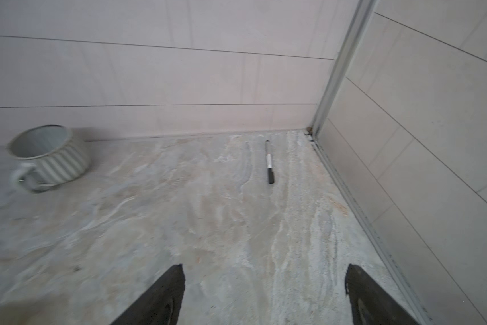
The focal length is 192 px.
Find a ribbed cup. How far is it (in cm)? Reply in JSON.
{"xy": [46, 155], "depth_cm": 34.5}
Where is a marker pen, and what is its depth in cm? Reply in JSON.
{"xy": [269, 164], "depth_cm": 48.7}
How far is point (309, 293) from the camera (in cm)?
31.1
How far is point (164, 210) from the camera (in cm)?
37.2
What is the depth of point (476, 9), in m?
0.270
